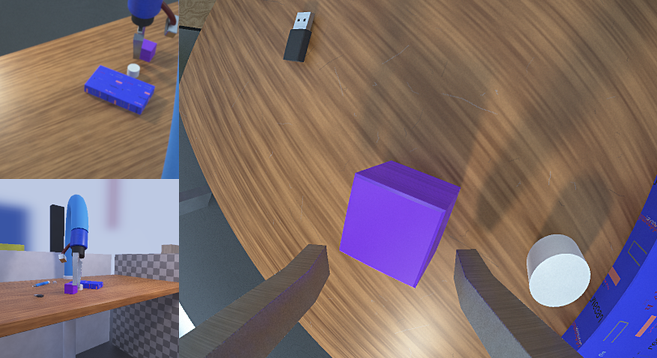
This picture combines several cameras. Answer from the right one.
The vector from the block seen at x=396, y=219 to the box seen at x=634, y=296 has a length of 12.0 cm.
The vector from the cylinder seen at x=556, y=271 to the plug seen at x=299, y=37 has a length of 18.6 cm.
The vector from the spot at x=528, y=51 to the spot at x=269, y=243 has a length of 22.1 cm.
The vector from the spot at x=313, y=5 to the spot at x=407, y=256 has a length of 15.8 cm.
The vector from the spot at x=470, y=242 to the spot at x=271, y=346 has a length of 10.4 cm.
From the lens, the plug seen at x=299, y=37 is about 12.9 cm away.
